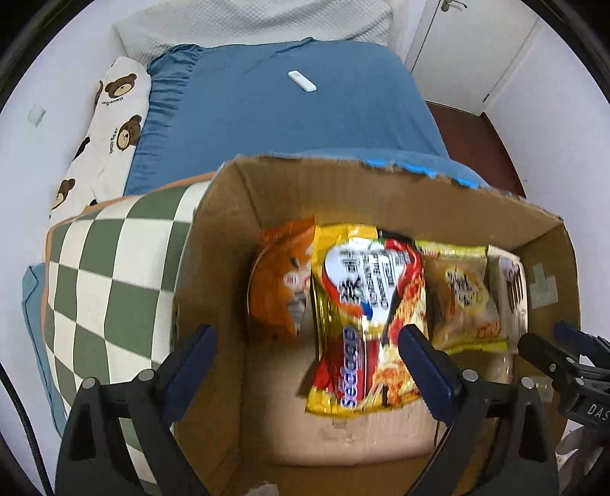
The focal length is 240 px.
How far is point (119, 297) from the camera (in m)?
0.182
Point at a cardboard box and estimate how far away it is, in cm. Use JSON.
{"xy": [229, 244], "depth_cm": 14.2}
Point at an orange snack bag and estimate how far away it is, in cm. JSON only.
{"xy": [278, 282], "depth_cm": 15.0}
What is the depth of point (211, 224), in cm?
12.0
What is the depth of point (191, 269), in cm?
10.6
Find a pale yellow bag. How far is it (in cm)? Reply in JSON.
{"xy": [463, 298], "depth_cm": 15.5}
